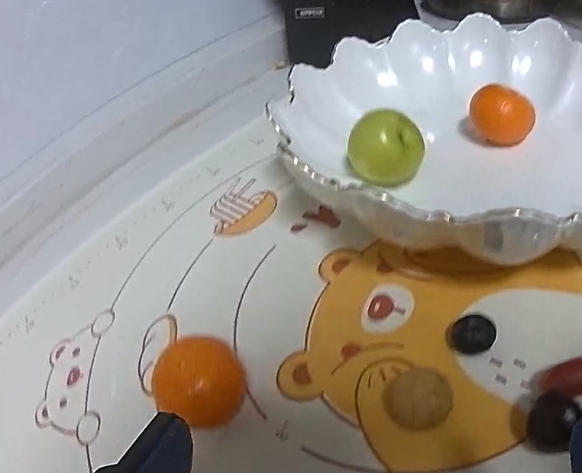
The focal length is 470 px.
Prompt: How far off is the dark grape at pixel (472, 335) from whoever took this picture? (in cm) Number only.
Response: 20.0

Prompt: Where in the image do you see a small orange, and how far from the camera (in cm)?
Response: (501, 113), 28.9 cm

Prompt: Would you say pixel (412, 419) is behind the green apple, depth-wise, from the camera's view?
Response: Nope.

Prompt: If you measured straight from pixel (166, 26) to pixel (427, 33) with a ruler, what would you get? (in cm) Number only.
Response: 27.5

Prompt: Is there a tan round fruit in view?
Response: Yep.

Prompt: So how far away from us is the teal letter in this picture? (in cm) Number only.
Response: Teal letter not found.

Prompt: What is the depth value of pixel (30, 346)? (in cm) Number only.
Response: 29.9

